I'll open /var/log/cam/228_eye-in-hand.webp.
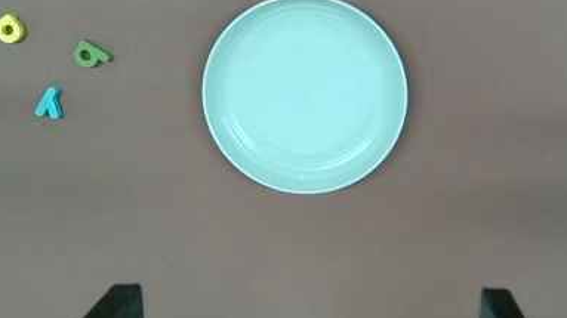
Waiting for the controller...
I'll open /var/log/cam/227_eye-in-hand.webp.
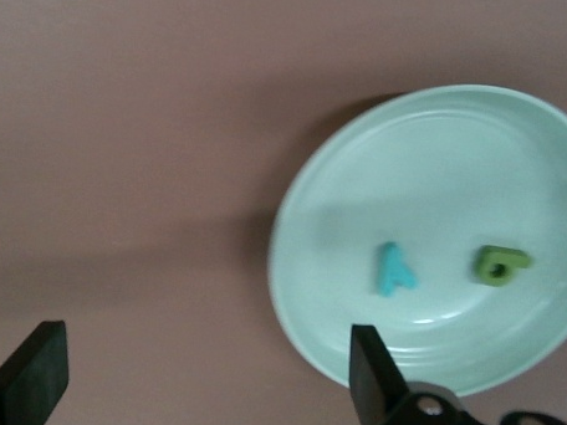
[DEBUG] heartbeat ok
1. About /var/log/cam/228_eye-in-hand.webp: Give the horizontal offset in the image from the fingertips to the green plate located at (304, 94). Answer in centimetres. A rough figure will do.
left: 4 cm
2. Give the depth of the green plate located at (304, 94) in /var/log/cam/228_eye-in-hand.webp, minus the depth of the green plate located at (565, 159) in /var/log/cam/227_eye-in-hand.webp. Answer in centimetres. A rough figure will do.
31 cm
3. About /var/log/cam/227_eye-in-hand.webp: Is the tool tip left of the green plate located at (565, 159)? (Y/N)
Y
